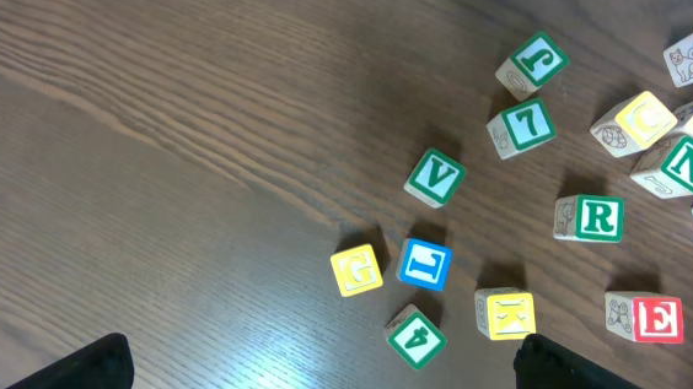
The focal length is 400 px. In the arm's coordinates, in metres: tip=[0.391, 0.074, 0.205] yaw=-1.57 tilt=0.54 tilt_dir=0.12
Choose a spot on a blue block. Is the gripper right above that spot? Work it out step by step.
Blue block: at (424, 261)
Going straight down, the gripper lands at: (336, 286)
Error right in the image: about 0.060 m
Error up in the image: about 0.019 m
Image right, in the arm's axes = (cos(yaw), sin(yaw)) = (cos(-1.57), sin(-1.57)) = (0.001, -1.000)
Image up, in the arm's axes = (-sin(yaw), cos(yaw)) = (1.000, 0.001)
Move = error right * image right + error up * image up = 0.060 * (0.001, -1.000) + 0.019 * (1.000, 0.001) = (0.019, -0.060) m
New position = tip + move = (0.391, 0.074) + (0.019, -0.060) = (0.410, 0.014) m
Distance to move = sqrt(0.019^2 + (-0.060)^2) = 0.063 m
Lined up (within 0.02 m)? 0.063 >= 0.02, so no
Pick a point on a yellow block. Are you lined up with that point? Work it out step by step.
Yellow block: at (354, 261)
Going straight down, the gripper lands at: (336, 286)
Error right in the image: about 0.013 m
Error up in the image: about 0.018 m
Image right, in the arm's axes = (cos(yaw), sin(yaw)) = (cos(-1.57), sin(-1.57)) = (0.001, -1.000)
Image up, in the arm's axes = (-sin(yaw), cos(yaw)) = (1.000, 0.001)
Move = error right * image right + error up * image up = 0.013 * (0.001, -1.000) + 0.018 * (1.000, 0.001) = (0.018, -0.013) m
New position = tip + move = (0.391, 0.074) + (0.018, -0.013) = (0.409, 0.061) m
Distance to move = sqrt(0.018^2 + (-0.013)^2) = 0.022 m
Lined up (within 0.02 m)? 0.022 >= 0.02, so no
